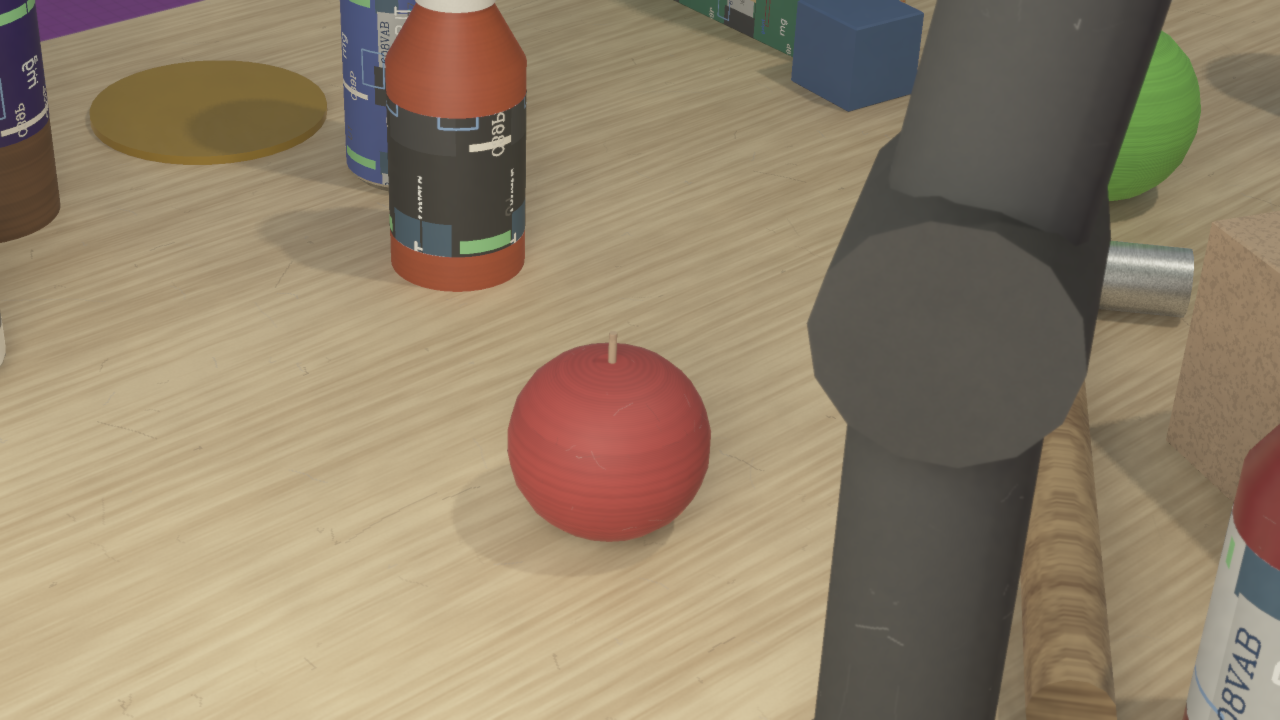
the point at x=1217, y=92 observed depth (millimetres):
956
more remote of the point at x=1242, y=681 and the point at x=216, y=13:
point at x=216, y=13
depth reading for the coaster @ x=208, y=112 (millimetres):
882
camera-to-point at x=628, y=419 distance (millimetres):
596
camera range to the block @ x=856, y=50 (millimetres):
903
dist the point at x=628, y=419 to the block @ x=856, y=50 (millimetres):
360
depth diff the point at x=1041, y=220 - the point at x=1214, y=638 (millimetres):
-145
